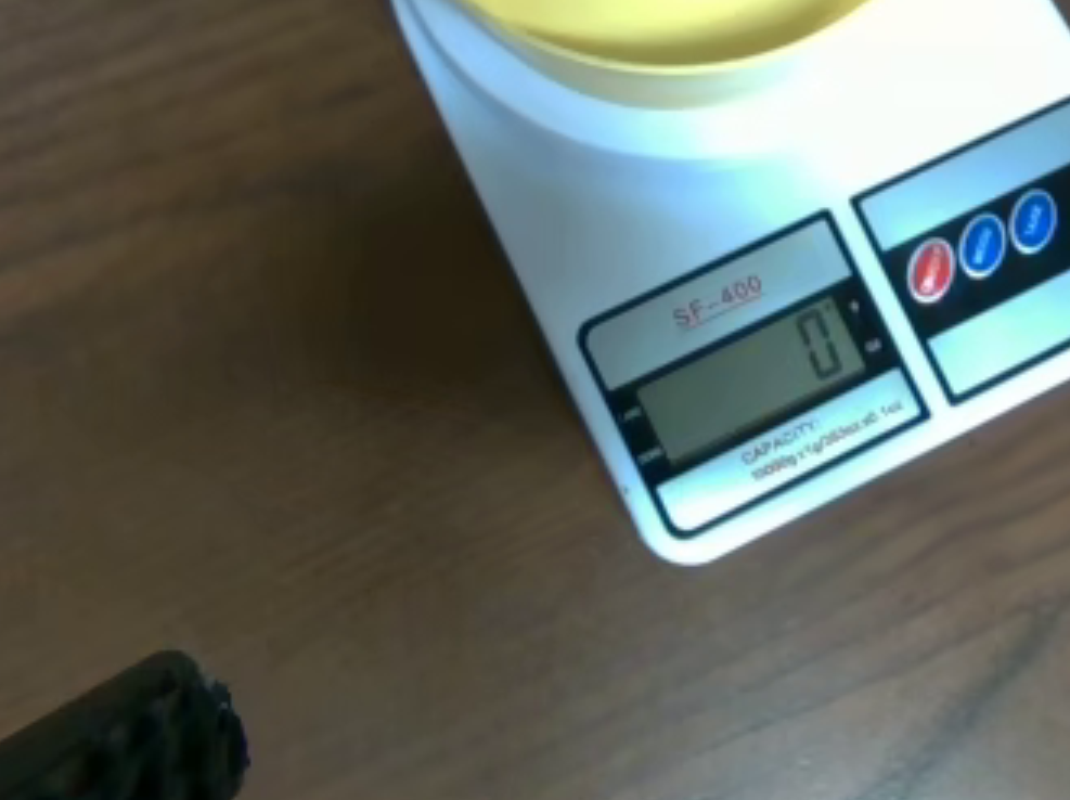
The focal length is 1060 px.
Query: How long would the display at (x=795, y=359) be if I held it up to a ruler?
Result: 2.0 inches
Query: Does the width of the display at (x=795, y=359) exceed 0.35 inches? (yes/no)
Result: yes
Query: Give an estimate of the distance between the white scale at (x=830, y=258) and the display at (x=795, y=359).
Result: 1.0 inches
